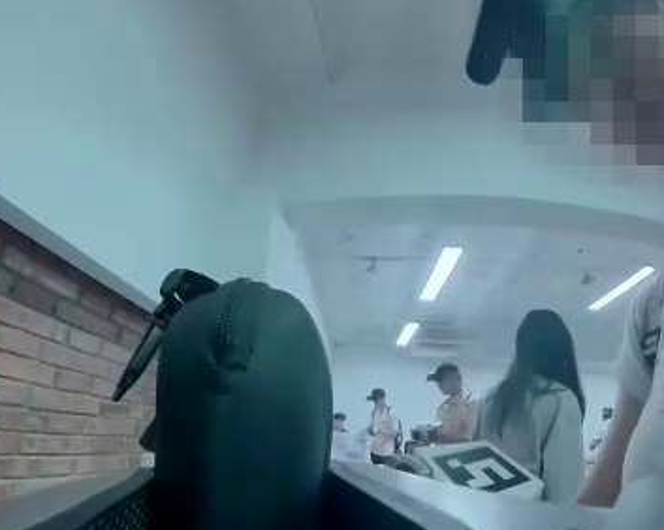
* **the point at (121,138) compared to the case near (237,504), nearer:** the case near (237,504)
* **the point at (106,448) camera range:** 53.0 cm
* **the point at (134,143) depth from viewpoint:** 67.7 cm
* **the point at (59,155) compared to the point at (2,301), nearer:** the point at (2,301)
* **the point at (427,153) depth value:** 142.3 cm
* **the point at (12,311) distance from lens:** 34.9 cm
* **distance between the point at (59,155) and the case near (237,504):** 72.6 cm
